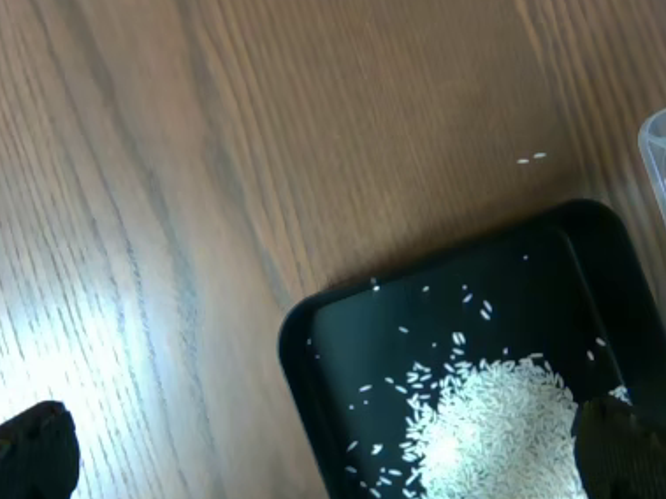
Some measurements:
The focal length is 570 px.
Q1. How far sideways must you move the gripper to be aligned with the black tray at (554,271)?
A1. 13.2 cm right.

